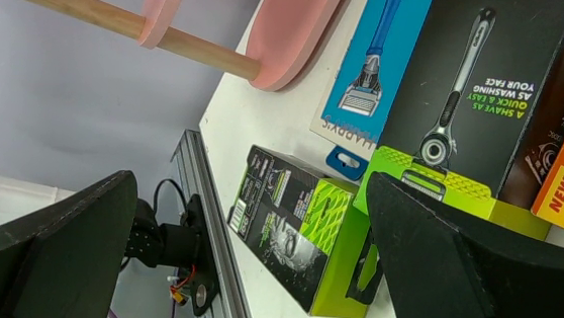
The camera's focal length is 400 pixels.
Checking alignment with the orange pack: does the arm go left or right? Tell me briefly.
My answer: right.
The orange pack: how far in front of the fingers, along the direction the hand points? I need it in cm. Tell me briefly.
Around 1.8 cm forward.
